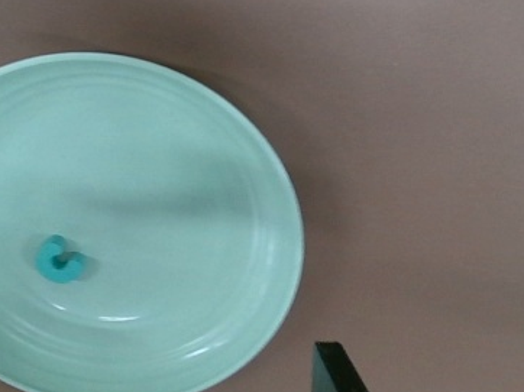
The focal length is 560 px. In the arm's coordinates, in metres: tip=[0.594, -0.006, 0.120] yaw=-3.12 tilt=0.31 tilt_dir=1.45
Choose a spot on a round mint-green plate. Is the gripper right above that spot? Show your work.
Round mint-green plate: at (113, 154)
Spot straight below the gripper: (173, 172)
Gap right in the image: about -0.029 m
Gap up in the image: about 0.010 m
Image right, in the arm's axes = (cos(yaw), sin(yaw)) = (cos(-3.12), sin(-3.12)) = (-1.000, -0.022)
Image up, in the arm's axes = (-sin(yaw), cos(yaw)) = (0.022, -1.000)
Move = gap right * image right + gap up * image up = -0.029 * (-1.000, -0.022) + 0.010 * (0.022, -1.000) = (0.029, -0.009) m
New position = tip + move = (0.594, -0.006) + (0.029, -0.009) = (0.623, -0.015) m
Length of the move = sqrt(0.029^2 + (-0.009)^2) = 0.030 m
Lined up (within 0.02 m)? 0.030 >= 0.02, so no
